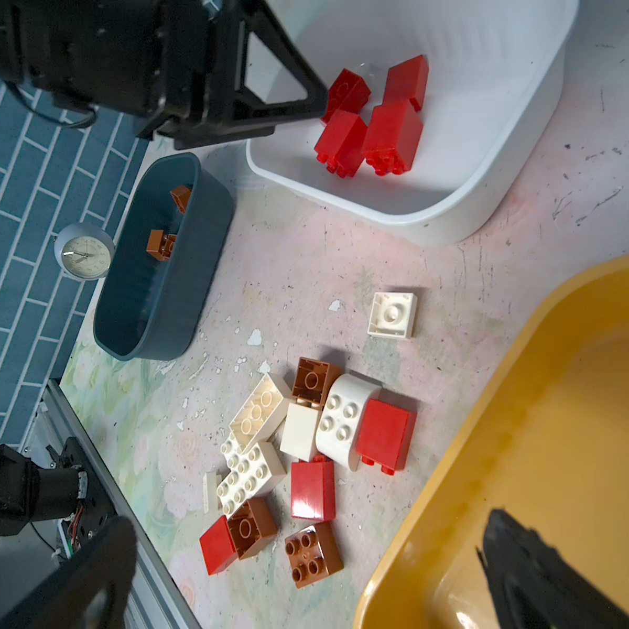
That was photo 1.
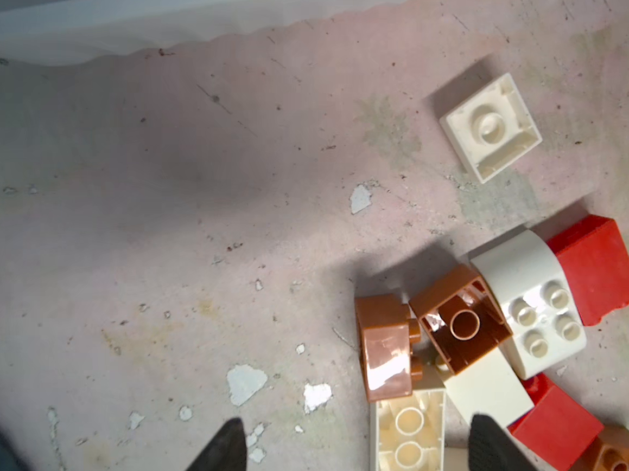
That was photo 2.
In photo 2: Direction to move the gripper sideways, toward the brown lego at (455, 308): right.
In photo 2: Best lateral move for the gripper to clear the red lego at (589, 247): left.
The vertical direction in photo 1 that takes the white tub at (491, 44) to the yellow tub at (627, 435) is down.
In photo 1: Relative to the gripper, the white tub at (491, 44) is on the right.
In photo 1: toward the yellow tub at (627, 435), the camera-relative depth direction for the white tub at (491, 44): closer
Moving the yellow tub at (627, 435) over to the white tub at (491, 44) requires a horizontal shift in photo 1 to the left.
